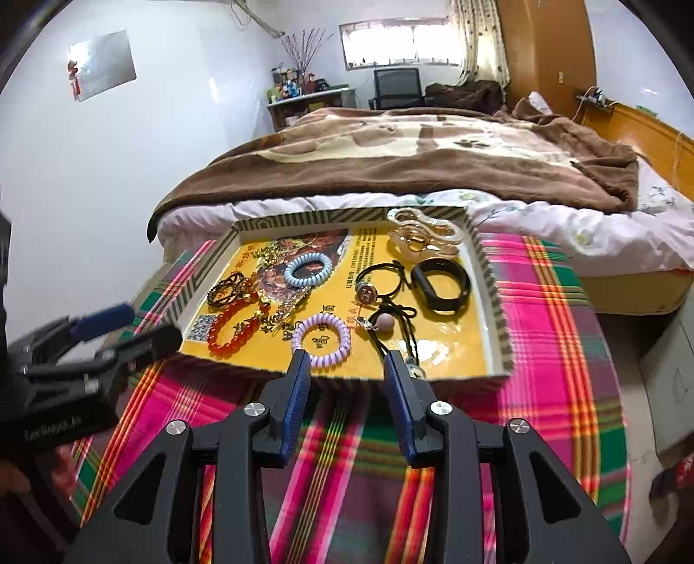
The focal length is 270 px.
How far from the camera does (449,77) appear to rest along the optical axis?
67.72 inches

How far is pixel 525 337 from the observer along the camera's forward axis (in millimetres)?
197

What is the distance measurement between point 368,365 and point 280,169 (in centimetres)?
70.1

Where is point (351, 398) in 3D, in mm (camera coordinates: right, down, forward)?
(5, 82, 192)

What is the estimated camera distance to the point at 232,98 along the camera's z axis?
60.89 inches

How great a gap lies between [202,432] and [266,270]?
0.871 ft

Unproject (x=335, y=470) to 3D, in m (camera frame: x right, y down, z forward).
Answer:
(-0.006, 0.122, 0.153)

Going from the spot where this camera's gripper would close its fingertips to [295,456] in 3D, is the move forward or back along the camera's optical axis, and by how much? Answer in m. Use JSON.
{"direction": "forward", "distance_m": 0.034}

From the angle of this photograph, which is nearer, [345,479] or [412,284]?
[345,479]

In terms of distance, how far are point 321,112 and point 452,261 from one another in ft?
5.59

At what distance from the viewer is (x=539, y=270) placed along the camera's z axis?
249 millimetres

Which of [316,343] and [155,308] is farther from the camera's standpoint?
[155,308]

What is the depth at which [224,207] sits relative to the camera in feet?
1.99

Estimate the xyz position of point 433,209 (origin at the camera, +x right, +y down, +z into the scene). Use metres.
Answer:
(0.112, -0.103, 0.312)

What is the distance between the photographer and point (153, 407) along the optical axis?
200 millimetres

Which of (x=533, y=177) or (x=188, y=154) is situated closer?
(x=533, y=177)

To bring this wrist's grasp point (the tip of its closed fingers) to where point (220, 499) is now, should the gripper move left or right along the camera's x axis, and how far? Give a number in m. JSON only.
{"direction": "left", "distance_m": 0.030}

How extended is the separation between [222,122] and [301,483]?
2.13 metres

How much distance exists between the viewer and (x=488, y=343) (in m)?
0.20

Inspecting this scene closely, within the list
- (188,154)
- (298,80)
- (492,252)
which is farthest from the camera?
(298,80)

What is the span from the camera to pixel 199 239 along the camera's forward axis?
2.108 feet

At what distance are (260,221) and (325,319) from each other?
21.1cm

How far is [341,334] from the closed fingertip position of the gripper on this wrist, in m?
0.10

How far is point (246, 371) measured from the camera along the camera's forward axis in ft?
0.63

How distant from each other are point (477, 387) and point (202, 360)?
0.22m

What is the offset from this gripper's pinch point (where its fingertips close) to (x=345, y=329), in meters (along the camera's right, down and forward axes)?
(0.000, -0.003, 0.098)

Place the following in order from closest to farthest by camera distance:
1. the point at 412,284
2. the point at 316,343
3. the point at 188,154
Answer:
the point at 316,343
the point at 412,284
the point at 188,154
